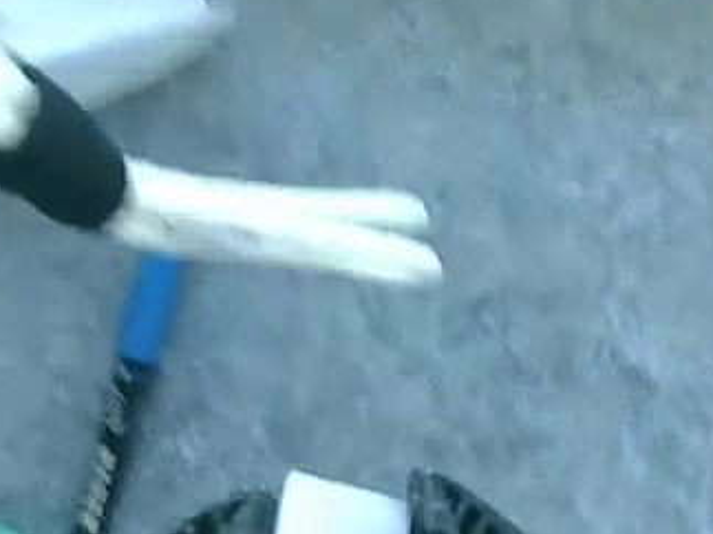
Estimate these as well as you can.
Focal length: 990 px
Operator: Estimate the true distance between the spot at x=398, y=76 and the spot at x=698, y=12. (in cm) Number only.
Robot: 8.9
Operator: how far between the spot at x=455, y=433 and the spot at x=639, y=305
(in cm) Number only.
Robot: 6.2
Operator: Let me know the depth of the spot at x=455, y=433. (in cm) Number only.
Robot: 28.0
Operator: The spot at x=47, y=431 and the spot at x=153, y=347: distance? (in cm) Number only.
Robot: 4.6
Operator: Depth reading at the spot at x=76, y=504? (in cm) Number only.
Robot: 30.6
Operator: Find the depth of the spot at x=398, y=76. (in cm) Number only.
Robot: 30.8
